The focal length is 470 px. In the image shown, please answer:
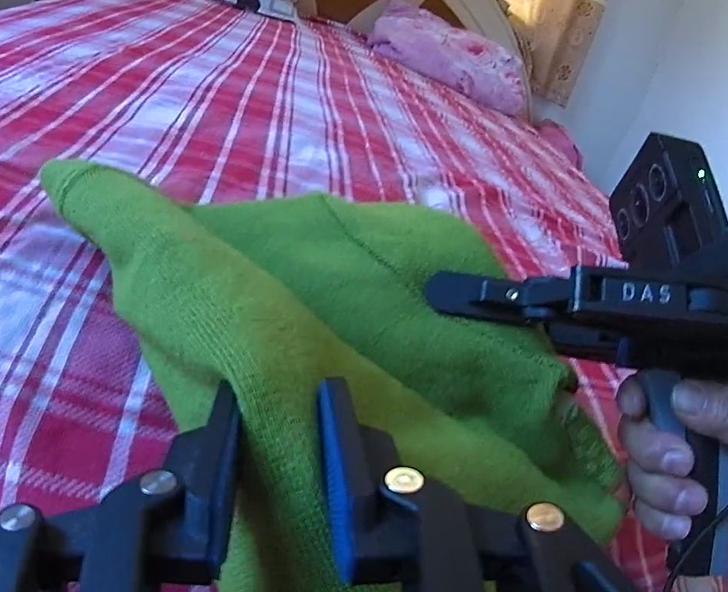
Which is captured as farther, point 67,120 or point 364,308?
point 67,120

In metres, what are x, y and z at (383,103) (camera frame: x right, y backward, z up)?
(0.046, -0.814, 0.355)

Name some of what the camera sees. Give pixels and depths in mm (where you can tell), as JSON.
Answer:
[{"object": "pink cloth", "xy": [447, 57], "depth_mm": 1360}, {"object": "small green knitted garment", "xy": [295, 303]}]

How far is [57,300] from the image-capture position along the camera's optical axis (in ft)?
0.645

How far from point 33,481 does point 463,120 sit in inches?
40.93

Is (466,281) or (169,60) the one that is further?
(169,60)

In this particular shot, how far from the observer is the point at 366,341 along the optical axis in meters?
0.197

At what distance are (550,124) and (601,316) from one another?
2.004m

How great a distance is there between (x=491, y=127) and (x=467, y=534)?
3.840ft

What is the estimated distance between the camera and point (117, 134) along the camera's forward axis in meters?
0.357

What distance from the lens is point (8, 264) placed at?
0.649ft

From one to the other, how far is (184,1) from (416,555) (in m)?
1.368

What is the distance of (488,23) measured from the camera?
5.332ft

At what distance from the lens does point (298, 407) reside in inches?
4.46

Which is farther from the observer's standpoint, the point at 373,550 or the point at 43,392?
the point at 43,392

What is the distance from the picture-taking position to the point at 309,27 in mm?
1310

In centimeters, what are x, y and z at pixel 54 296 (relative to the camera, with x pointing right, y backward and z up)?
(-15.6, -19.8, -0.2)

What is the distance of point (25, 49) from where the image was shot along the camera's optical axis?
432mm
